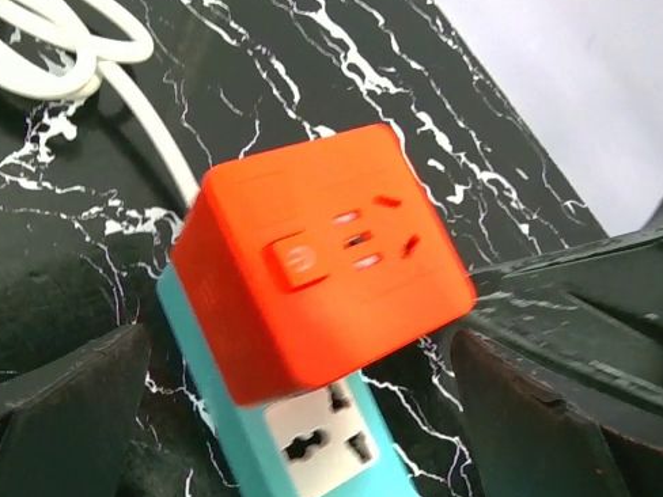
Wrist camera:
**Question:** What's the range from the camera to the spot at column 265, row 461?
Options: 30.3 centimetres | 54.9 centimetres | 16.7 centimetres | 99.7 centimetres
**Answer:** 16.7 centimetres

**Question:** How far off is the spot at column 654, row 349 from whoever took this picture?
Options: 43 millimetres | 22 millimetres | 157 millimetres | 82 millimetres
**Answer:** 157 millimetres

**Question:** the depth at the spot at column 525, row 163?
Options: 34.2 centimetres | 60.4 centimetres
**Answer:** 34.2 centimetres

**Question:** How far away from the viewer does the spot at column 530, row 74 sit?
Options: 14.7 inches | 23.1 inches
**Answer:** 14.7 inches

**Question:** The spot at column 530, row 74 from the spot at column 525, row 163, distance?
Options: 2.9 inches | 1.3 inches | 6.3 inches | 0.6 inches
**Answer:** 2.9 inches

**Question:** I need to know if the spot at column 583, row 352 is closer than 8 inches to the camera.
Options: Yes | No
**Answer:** Yes

